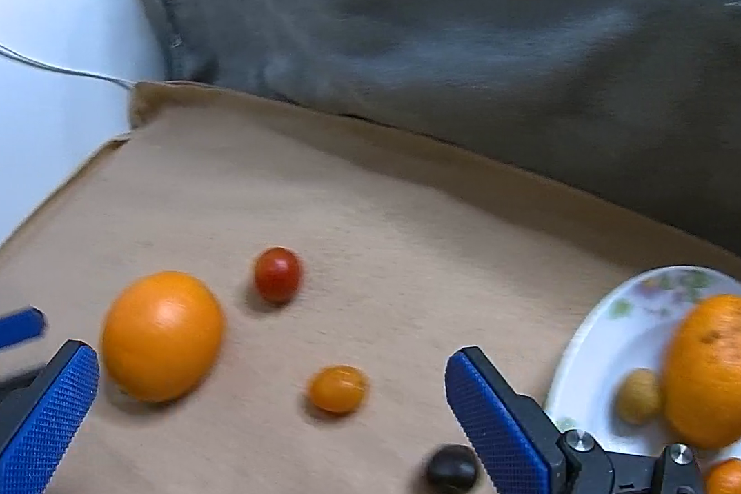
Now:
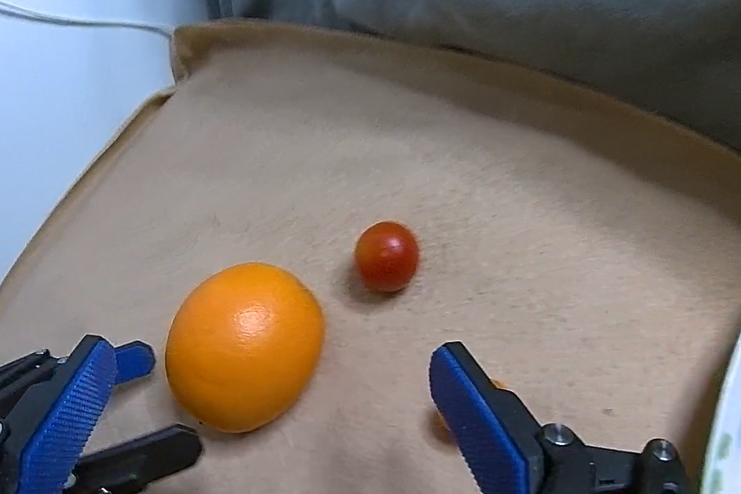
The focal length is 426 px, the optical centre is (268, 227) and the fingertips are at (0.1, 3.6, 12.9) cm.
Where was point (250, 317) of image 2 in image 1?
[170, 309]
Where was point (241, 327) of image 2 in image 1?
[161, 315]
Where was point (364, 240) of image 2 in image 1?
[260, 261]
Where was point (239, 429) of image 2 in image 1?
[154, 398]
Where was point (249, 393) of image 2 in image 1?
[164, 369]
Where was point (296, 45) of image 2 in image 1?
[231, 107]
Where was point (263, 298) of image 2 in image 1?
[181, 297]
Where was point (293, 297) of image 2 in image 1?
[203, 299]
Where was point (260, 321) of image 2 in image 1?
[178, 313]
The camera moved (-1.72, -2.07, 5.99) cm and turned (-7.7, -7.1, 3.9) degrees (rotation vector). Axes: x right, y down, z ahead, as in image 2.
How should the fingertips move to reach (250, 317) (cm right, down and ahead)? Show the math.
Match in image 1: (170, 309)
Lens distortion: small
Corrected for the turn = (170, 309) rotated by (7.7, 7.1, -3.9) degrees = (229, 254)
Disparity in y = 254 − 317 = -63 px
Pixels from centre = 254 − 227 = 27 px
Depth = (focal length × move down − pixels from centre × move ahead) ÷ disparity = (426 × (-2.07) − 27 × 5.99) ÷ (-63) = (-881.82 − 161.73) ÷ (-63) = -1043.55 ÷ (-63) = 16.6 cm
Right of the camera = (x − centre x) × depth ÷ focal length = (250 − 268) × 16.6 ÷ 426 = -0.7 cm
Down from the camera = (y − centre y) × depth ÷ focal length = (317 − 227) × 16.6 ÷ 426 = 3.5 cm
From the fingertips = (right, down, depth) − fingertips = (-0.7, 3.5, 16.6) − (0.1, 3.6, 12.9) = (-0.8, -0.1, 3.7) cm
Between the fingers? no
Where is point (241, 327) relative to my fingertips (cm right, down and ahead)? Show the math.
Match in image 1: (161, 315)
Lens distortion: small
Corrected for the turn = (161, 315) rotated by (7.7, 7.1, -3.9) degrees = (221, 260)
Disparity in y = 260 − 327 = -67 px
Pixels from centre = 260 − 227 = 33 px
Depth = (focal length × move down − pixels from centre × move ahead) ÷ disparity = (426 × (-2.07) − 33 × 5.99) ÷ (-67) = (-881.82 − 197.67) ÷ (-67) = -1079.49 ÷ (-67) = 16.1 cm
Right of the camera = (x − centre x) × depth ÷ focal length = (241 − 268) × 16.1 ÷ 426 = -1.0 cm
Down from the camera = (y − centre y) × depth ÷ focal length = (327 − 227) × 16.1 ÷ 426 = 3.8 cm
From the fingertips = (right, down, depth) − fingertips = (-1.0, 3.8, 16.1) − (0.1, 3.6, 12.9) = (-1.1, 0.2, 3.2) cm
Between the fingers? no
